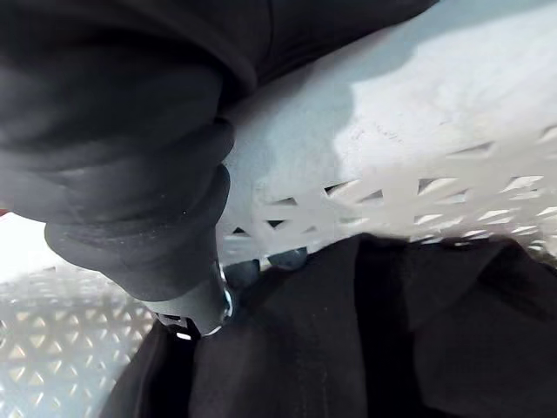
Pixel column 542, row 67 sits 61 millimetres from the camera.
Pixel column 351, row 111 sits 65 millimetres from the camera.
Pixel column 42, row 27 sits 32 millimetres from the camera.
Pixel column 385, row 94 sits 63 millimetres from the camera.
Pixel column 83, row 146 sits 41 millimetres from the camera.
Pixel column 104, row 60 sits 36 millimetres from the camera.
